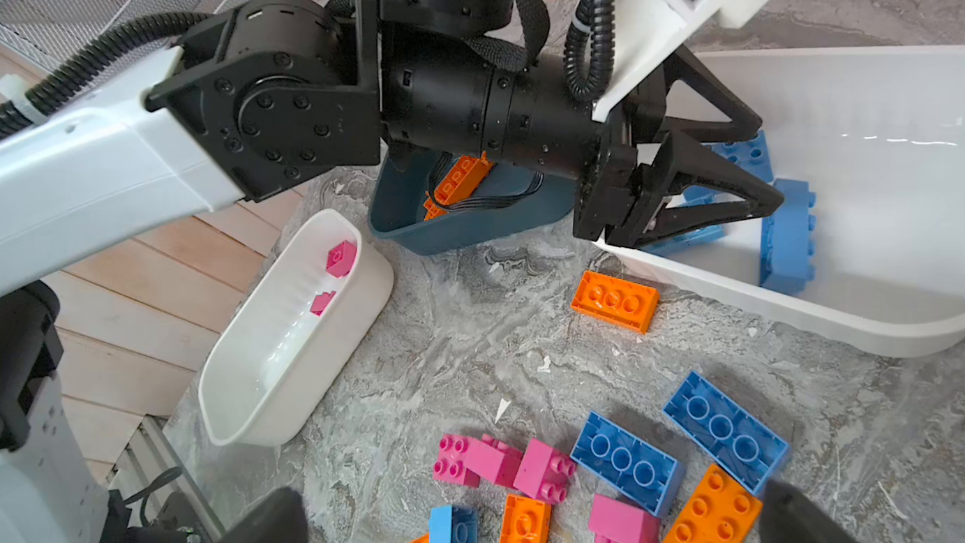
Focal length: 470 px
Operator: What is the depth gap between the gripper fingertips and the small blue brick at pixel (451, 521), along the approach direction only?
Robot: Roughly 14.8 cm.
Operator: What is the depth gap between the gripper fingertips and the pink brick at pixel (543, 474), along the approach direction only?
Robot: Roughly 14.8 cm.
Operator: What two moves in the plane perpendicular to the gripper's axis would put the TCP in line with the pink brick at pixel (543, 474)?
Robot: Right 1.3 cm and down 17.6 cm.
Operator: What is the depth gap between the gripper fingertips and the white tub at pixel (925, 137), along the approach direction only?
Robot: Roughly 22.6 cm.
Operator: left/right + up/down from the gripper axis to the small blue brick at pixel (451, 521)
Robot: Left 5.0 cm and down 22.0 cm.
